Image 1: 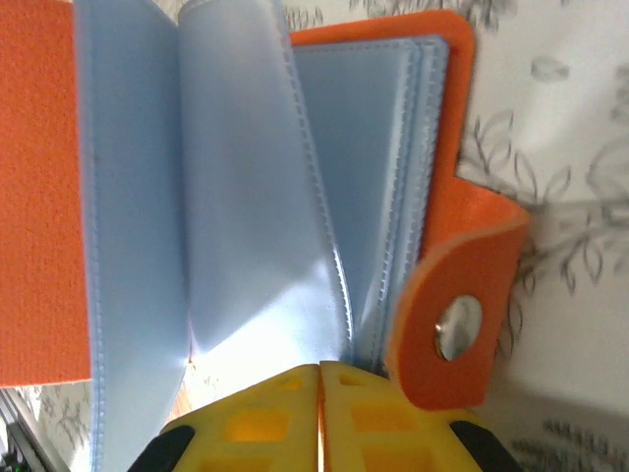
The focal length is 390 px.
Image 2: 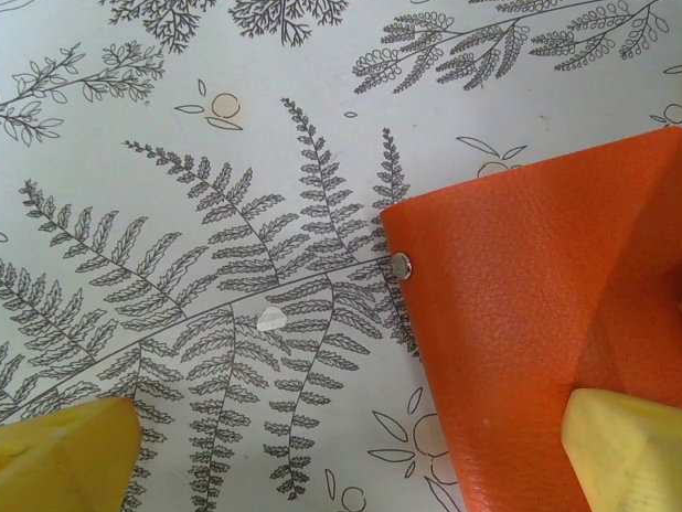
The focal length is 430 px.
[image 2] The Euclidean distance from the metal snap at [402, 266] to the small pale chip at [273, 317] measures 3 centimeters.
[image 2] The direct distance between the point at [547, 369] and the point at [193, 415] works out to 8 centimeters.
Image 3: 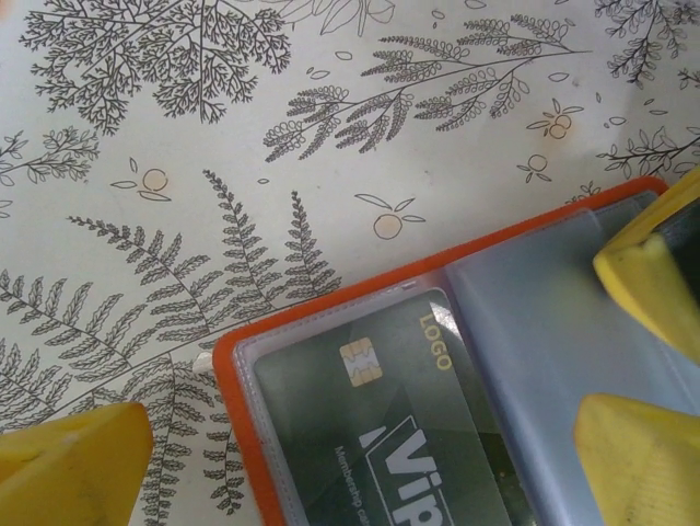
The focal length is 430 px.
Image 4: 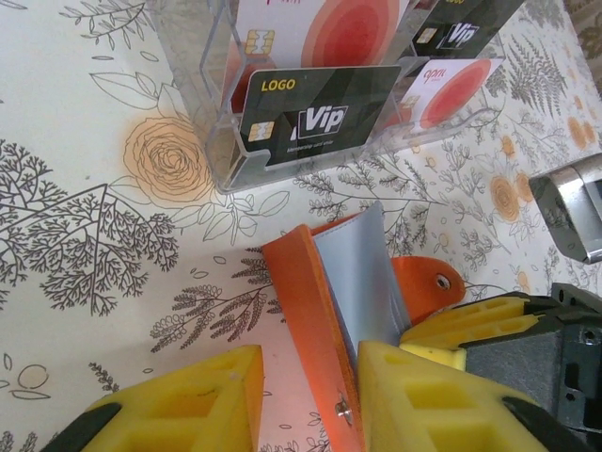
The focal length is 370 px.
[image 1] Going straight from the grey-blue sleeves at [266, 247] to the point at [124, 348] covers 4 centimeters.
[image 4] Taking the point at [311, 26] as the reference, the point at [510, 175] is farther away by 17 centimeters.
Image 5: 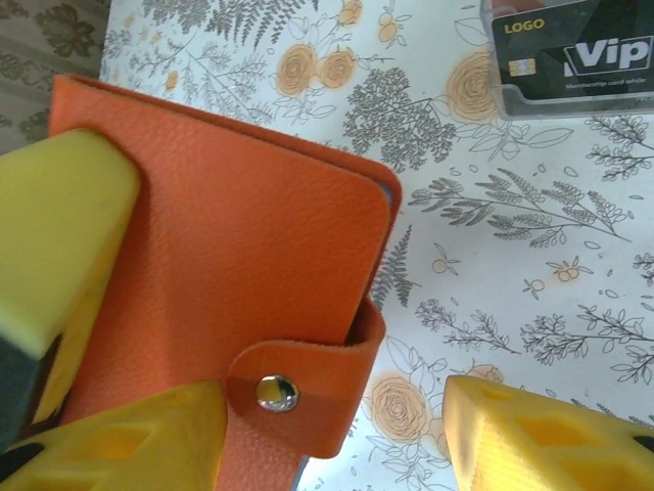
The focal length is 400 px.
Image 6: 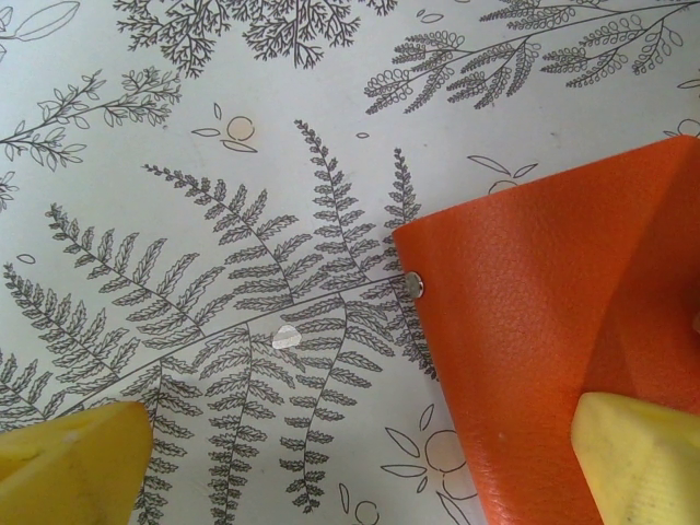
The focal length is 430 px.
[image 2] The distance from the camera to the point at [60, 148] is 11 centimeters.
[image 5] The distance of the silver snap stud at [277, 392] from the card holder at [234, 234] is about 4 centimeters.
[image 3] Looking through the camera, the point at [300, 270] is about 13 centimeters away.
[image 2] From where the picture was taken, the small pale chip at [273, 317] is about 11 centimeters away.
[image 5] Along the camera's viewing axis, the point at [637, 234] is 18 centimeters out.
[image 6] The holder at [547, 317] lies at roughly 9 centimeters from the camera.
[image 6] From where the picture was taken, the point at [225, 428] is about 11 centimeters away.
